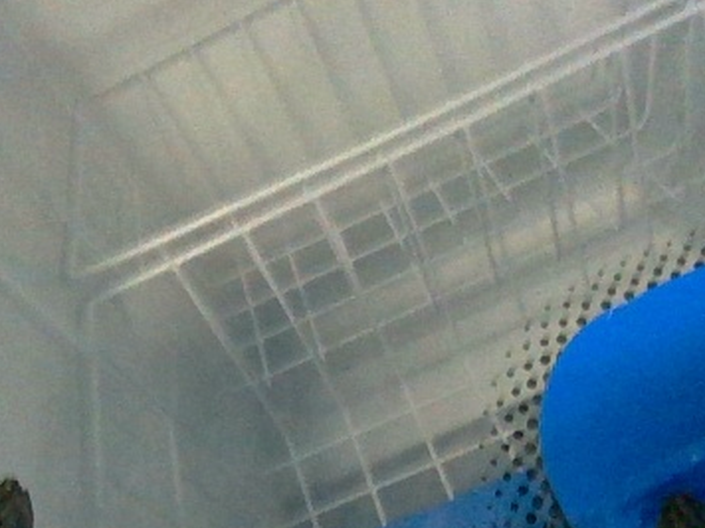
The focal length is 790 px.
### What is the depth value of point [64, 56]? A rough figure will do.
53 centimetres

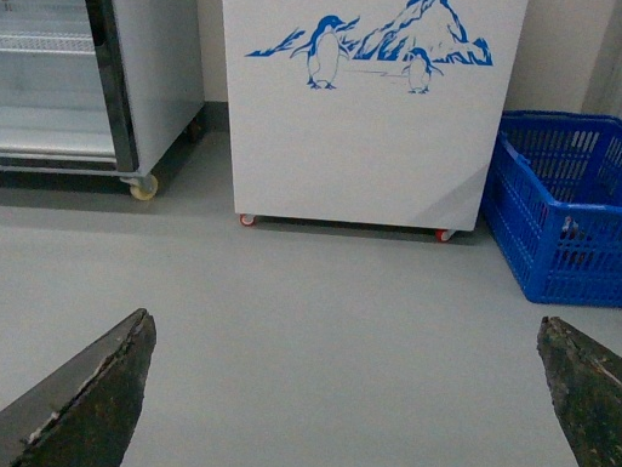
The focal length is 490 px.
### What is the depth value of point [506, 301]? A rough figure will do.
87 centimetres

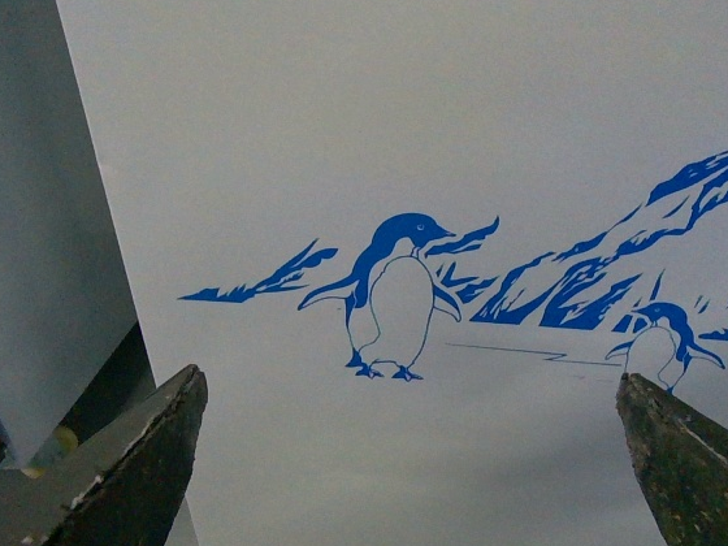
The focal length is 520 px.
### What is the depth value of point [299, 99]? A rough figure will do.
28 centimetres

